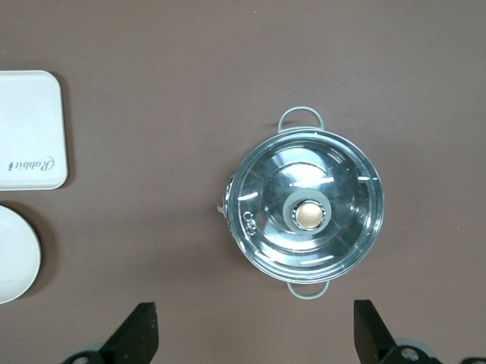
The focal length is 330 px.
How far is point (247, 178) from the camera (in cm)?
55.5
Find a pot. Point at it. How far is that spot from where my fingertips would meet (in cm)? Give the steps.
Where the fingertips would meet: pixel (255, 306), depth ≈ 16.4 cm
Pot: pixel (306, 213), depth ≈ 46.5 cm
Forward = object depth - fingertip depth = 46.5 - 16.4 = 30.1 cm
Right of the fingertips ≈ 5.0 cm
Down from the fingertips ≈ -2.0 cm
Distance = sqrt(forward^2 + right^2 + down^2) = sqrt(30.1^2 + 5.0^2 + (-2.0)^2) = 30.6 cm
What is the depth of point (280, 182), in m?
0.603
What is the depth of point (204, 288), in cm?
65.9
